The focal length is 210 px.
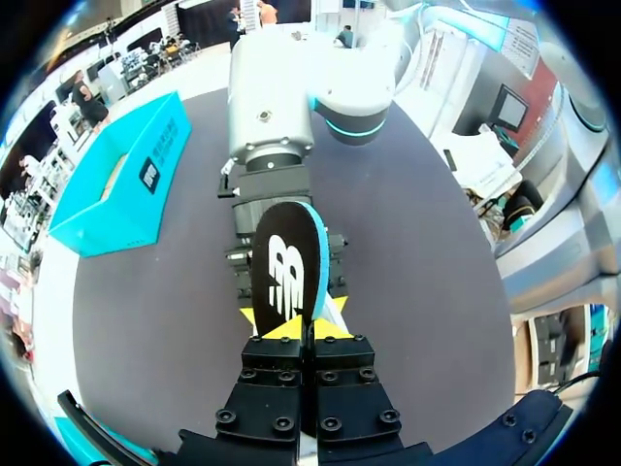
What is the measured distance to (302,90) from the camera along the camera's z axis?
178 millimetres

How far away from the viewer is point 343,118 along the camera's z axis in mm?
221

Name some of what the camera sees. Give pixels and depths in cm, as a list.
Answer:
- insole [286,277]: 12.4 cm

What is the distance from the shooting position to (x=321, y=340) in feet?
0.279

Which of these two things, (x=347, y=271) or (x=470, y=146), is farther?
(x=470, y=146)

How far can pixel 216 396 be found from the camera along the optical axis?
19.6 centimetres

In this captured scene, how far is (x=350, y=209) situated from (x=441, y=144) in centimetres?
122.9

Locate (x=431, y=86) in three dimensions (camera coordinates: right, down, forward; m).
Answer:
(1.983, -2.445, 2.203)

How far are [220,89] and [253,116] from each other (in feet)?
2.246

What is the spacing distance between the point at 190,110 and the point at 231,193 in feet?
1.954

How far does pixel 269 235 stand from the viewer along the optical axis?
0.139 m

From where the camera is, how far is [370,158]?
0.393m

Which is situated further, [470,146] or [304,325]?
[470,146]

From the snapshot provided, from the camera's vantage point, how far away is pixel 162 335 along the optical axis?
22.8cm

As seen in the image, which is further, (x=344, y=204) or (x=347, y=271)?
(x=344, y=204)

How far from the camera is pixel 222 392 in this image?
0.200 m

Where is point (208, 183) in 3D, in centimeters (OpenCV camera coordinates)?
(-19.7, -10.7, 35.8)

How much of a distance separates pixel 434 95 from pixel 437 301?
11.706 ft
